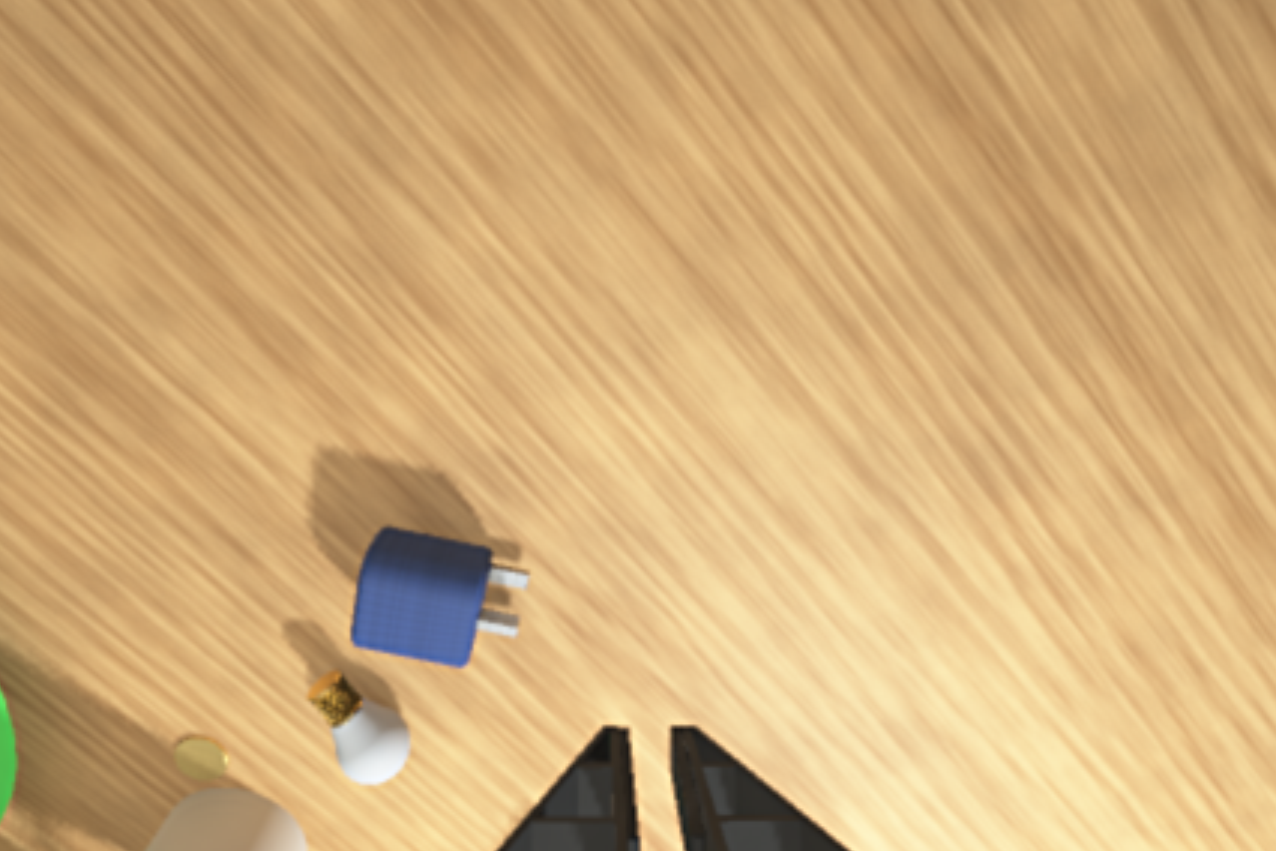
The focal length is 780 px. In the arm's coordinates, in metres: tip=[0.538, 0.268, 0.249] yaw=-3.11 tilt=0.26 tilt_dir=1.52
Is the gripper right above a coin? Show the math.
Coin: pixel (202, 756)
Going straight down, the gripper lands at: (630, 431)
Gap right in the picture ≈ -0.195 m
Gap up in the picture ≈ -0.161 m
Picture right, in the arm's axes = (cos(yaw), sin(yaw)) = (cos(-3.11), sin(-3.11)) = (-1.000, -0.032)
Picture up, in the arm's axes = (-sin(yaw), cos(yaw)) = (0.032, -1.000)
Move = gap right × picture right + gap up × picture up = -0.195 × (-1.000, -0.032) + (-0.161) × (0.032, -1.000) = (0.190, 0.167) m
Target = tip + move = (0.538, 0.268) + (0.190, 0.167) = (0.728, 0.435) m
Length of the move = √(0.190² + 0.167²) = 0.253 m
Lined up (within 0.02 m)? 0.253 ≥ 0.02, so no
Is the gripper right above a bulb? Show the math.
Bulb: pixel (360, 729)
Going straight down, the gripper lands at: (630, 431)
Gap right in the picture ≈ -0.111 m
Gap up in the picture ≈ -0.125 m
Picture right, in the arm's axes = (cos(yaw), sin(yaw)) = (cos(-3.11), sin(-3.11)) = (-1.000, -0.032)
Picture up, in the arm's axes = (-sin(yaw), cos(yaw)) = (0.032, -1.000)
Move = gap right × picture right + gap up × picture up = -0.111 × (-1.000, -0.032) + (-0.125) × (0.032, -1.000) = (0.107, 0.129) m
Target = tip + move = (0.538, 0.268) + (0.107, 0.129) = (0.645, 0.397) m
Length of the move = √(0.107² + 0.129²) = 0.168 m
Lined up (within 0.02 m)? 0.168 ≥ 0.02, so no
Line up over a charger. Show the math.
Charger: pixel (429, 597)
Going straight down, the gripper lands at: (630, 431)
Gap right in the picture ≈ -0.075 m
Gap up in the picture ≈ -0.054 m
Picture right, in the arm's axes = (cos(yaw), sin(yaw)) = (cos(-3.11), sin(-3.11)) = (-1.000, -0.032)
Picture up, in the arm's axes = (-sin(yaw), cos(yaw)) = (0.032, -1.000)
Move = gap right × picture right + gap up × picture up = -0.075 × (-1.000, -0.032) + (-0.054) × (0.032, -1.000) = (0.073, 0.056) m
Target = tip + move = (0.538, 0.268) + (0.073, 0.056) = (0.611, 0.324) m
Length of the move = √(0.073² + 0.056²) = 0.092 m
Lined up before the move (within 0.02 m)? 0.092 ≥ 0.02, so no
